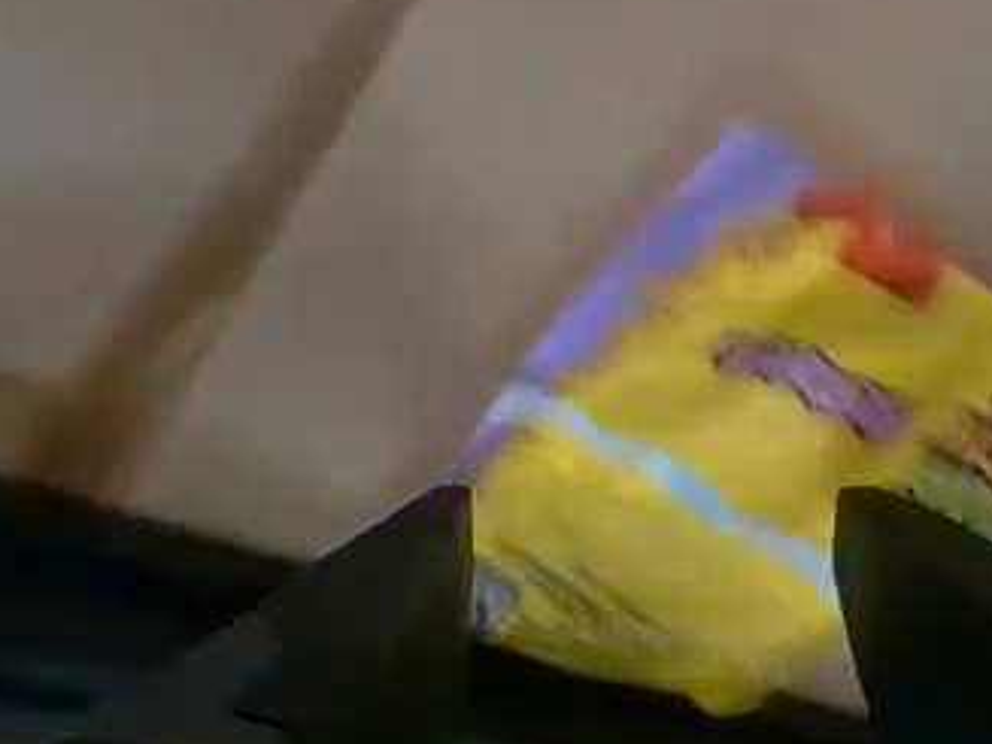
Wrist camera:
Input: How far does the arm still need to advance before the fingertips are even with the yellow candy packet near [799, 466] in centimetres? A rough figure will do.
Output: Roughly 2cm ahead of the tips.
